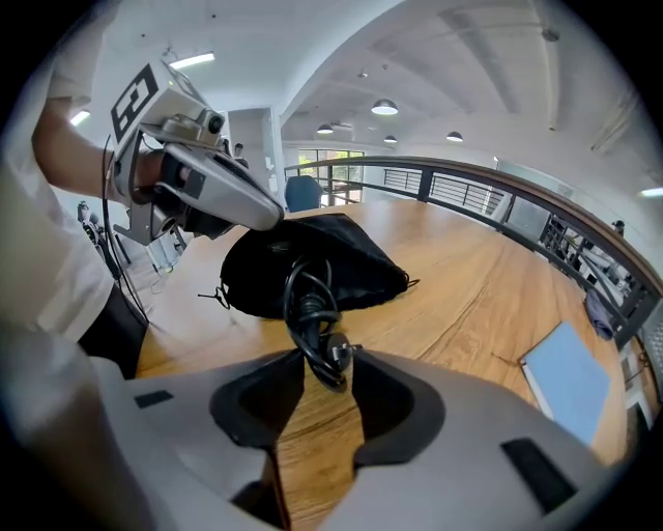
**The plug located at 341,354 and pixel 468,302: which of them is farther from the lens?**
Pixel 468,302

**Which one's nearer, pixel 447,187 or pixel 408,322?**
Pixel 408,322

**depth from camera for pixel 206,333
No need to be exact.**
Around 15 cm

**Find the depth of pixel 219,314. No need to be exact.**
Around 17 cm

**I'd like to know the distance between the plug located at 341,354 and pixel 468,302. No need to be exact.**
Around 20 cm

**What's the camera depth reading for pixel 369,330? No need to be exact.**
Around 16 cm

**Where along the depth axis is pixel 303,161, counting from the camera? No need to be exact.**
Around 470 cm

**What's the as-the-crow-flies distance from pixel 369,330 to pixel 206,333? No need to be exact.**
Around 19 cm

